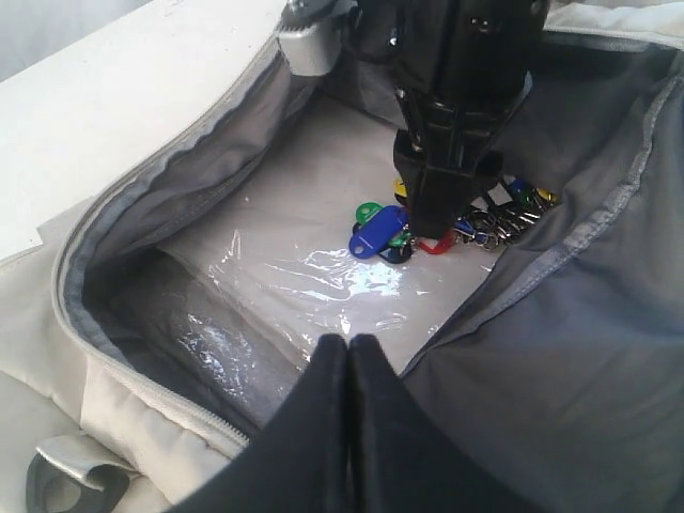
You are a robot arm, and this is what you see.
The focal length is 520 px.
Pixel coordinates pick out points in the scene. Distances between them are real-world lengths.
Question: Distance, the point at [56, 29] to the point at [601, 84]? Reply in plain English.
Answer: About 59.1 cm.

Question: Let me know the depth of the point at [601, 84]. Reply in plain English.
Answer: Close to 30.1 cm.

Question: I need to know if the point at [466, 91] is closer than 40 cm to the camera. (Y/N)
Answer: Y

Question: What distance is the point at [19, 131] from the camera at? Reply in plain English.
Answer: Looks like 53.3 cm.

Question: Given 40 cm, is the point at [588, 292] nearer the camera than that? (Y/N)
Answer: Y

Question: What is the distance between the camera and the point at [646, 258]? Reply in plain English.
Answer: Maybe 28.0 cm.

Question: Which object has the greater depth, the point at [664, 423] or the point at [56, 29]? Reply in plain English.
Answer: Probably the point at [56, 29].

